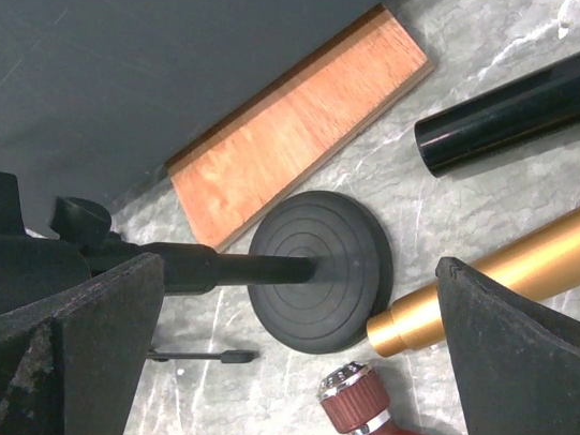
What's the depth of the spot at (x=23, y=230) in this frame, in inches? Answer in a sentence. The spot at (x=23, y=230) sits 6.5 inches from the camera.
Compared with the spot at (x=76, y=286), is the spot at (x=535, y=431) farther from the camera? no
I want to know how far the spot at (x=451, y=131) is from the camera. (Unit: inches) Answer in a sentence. The camera depth at the spot at (x=451, y=131) is 9.7 inches.
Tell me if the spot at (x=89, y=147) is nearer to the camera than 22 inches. yes
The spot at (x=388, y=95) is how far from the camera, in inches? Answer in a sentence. The range from the camera to the spot at (x=388, y=95) is 11.6 inches.
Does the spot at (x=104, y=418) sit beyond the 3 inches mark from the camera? yes
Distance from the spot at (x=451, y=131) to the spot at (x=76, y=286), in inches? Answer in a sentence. A straight line from the spot at (x=76, y=286) to the spot at (x=451, y=131) would be 7.9 inches long.
